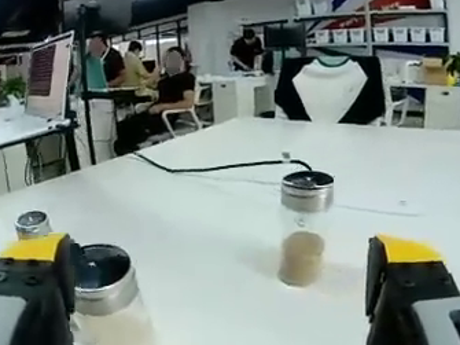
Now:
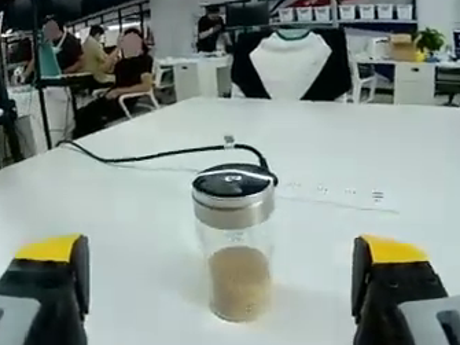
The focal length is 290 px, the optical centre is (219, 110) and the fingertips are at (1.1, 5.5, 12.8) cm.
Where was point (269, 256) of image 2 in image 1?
[326, 236]
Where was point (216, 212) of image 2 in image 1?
[295, 199]
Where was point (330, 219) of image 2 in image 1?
[359, 221]
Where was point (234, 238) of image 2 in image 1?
[299, 225]
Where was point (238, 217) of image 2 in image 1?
[310, 204]
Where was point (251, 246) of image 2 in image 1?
[311, 231]
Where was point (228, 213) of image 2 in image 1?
[304, 200]
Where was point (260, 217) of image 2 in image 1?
[323, 206]
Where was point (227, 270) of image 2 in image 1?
[298, 244]
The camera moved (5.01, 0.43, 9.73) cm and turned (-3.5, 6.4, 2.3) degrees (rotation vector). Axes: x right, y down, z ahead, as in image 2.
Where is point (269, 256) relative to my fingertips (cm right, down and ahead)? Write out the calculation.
In image 1: (326, 236)
Lens distortion: too large to triangulate
Depth: about 18.9 cm
Right of the camera: about 3.6 cm
Down from the camera: about 10.6 cm
From the fingertips = (right, down, depth) - fingertips = (3.6, 10.6, 18.9) - (1.1, 5.5, 12.8) = (2.5, 5.1, 6.1) cm
Between the fingers? no
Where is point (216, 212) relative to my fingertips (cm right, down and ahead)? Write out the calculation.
In image 1: (295, 199)
Lens distortion: too large to triangulate
Depth: about 16.9 cm
Right of the camera: about -0.2 cm
Down from the camera: about 6.2 cm
From the fingertips = (right, down, depth) - fingertips = (-0.2, 6.2, 16.9) - (1.1, 5.5, 12.8) = (-1.3, 0.7, 4.1) cm
Between the fingers? no
